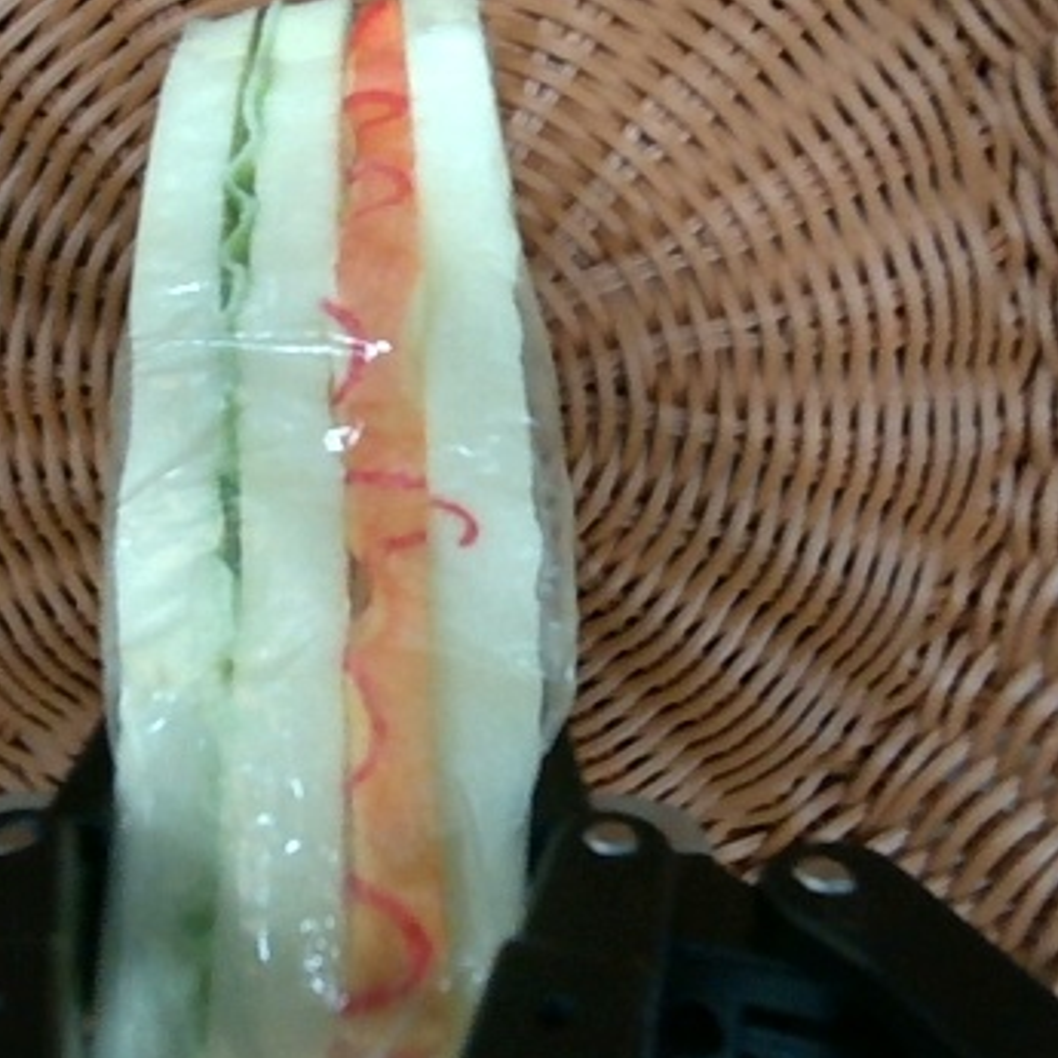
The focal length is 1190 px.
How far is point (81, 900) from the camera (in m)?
0.116
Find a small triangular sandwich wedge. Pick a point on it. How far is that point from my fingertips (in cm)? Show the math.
Where the fingertips would meet: pixel (346, 737), depth: about 16.3 cm
Small triangular sandwich wedge: pixel (326, 608), depth: about 12.7 cm
Ahead = object depth - fingertip depth = 12.7 - 16.3 = -3.6 cm
Right of the fingertips: about 0.1 cm
Down from the fingertips: about -2.6 cm
Total distance = sqrt(ahead^2 + right^2 + down^2) = sqrt((-3.6)^2 + 0.1^2 + (-2.6)^2) = 4.4 cm
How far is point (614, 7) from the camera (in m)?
0.194
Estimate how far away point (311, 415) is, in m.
0.134
